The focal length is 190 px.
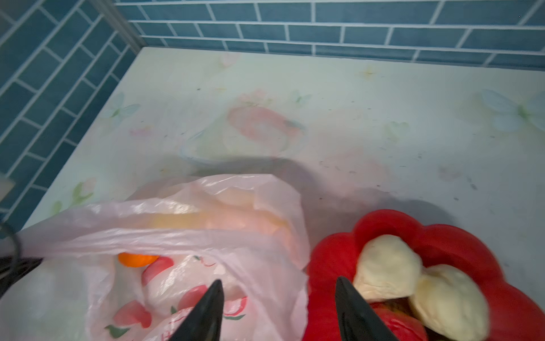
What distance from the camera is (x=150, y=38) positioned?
1.947 feet

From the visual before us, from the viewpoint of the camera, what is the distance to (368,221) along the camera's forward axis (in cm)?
25.5

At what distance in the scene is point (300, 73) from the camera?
1.433ft

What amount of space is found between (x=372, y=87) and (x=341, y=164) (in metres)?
0.175

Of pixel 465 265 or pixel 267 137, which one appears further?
pixel 267 137

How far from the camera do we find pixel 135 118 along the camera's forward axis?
1.595 feet

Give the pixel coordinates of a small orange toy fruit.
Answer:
(137, 259)

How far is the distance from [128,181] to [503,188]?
674 millimetres

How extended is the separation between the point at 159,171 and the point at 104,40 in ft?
1.396

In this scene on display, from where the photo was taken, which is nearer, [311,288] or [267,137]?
[311,288]

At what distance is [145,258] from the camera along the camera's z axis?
31.7 centimetres

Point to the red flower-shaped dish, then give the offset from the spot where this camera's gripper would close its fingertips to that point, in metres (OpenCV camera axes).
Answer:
[442,233], offset (0.204, 0.013, 0.140)

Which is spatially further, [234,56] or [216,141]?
[234,56]

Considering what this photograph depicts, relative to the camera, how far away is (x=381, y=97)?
37.5 cm

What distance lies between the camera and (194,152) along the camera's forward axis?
0.412 m

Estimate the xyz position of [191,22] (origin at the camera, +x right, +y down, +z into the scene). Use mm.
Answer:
(-222, -380, 499)

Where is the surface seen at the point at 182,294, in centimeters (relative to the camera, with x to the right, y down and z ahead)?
(-15.3, 17.6, 31.1)

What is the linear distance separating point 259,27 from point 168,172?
0.379 metres

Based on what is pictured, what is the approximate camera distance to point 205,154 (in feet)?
1.330
